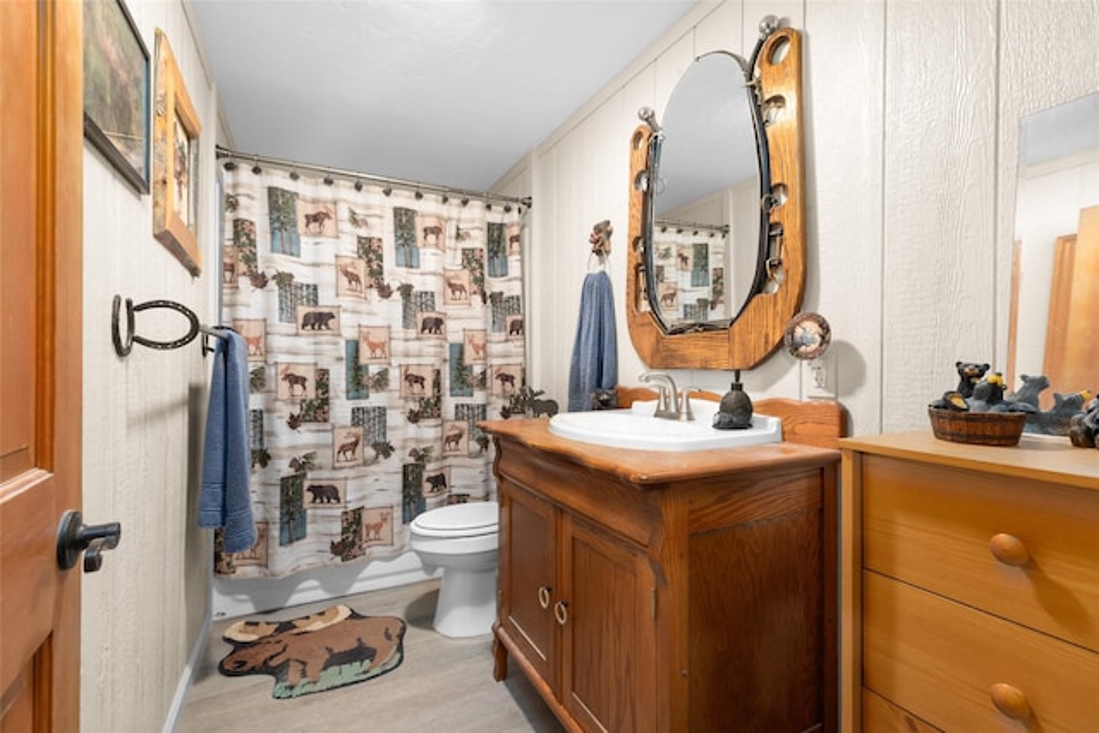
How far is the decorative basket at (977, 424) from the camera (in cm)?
80.3
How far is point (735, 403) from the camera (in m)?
1.34
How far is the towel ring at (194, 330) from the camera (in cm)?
102.6
